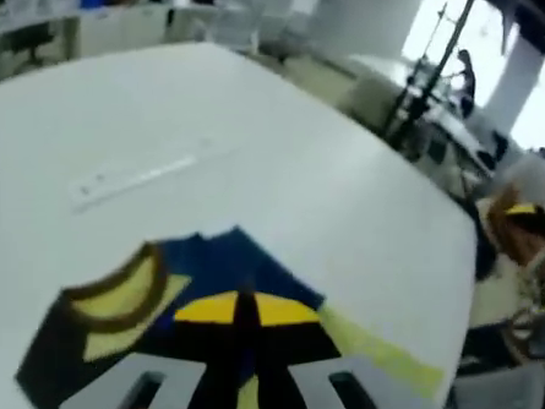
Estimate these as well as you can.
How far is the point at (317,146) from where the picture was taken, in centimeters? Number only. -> 56.4
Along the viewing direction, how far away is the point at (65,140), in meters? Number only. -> 0.337
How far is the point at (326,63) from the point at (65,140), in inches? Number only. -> 199.8
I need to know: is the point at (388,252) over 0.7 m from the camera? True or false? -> false
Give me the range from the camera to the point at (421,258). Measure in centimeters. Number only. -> 42.5
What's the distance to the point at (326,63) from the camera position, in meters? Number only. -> 4.446
